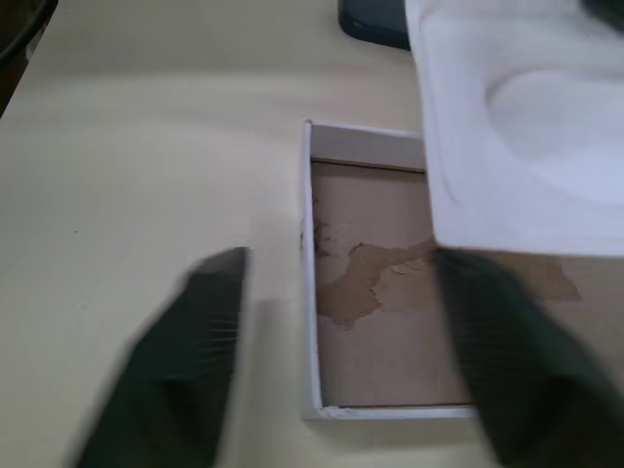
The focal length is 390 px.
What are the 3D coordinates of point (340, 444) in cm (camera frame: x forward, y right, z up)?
(10.0, 0.9, -5.5)

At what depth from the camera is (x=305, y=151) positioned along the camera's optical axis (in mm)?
135

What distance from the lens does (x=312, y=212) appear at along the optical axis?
0.123 metres

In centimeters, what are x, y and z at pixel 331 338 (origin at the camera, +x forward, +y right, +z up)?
(11.4, 0.7, -3.1)

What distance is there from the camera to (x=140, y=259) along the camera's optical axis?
0.123 m

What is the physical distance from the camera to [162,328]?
0.070 meters

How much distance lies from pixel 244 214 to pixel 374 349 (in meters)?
0.063

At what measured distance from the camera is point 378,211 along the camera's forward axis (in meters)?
0.139

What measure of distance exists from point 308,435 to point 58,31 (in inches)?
7.67

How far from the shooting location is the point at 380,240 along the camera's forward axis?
0.134m

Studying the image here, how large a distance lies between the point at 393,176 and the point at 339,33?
0.322ft

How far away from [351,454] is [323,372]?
22 mm

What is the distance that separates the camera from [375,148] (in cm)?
13.9

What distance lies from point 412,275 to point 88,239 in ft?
0.353

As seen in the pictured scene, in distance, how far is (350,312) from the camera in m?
0.120

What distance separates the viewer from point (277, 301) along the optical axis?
120mm

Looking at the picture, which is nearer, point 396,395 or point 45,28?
point 396,395

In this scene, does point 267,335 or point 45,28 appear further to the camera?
point 45,28

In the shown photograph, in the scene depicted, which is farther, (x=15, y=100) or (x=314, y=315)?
(x=15, y=100)

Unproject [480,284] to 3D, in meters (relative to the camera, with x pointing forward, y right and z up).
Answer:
(0.076, 0.035, -0.010)

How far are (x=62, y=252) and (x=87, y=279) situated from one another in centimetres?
1.3
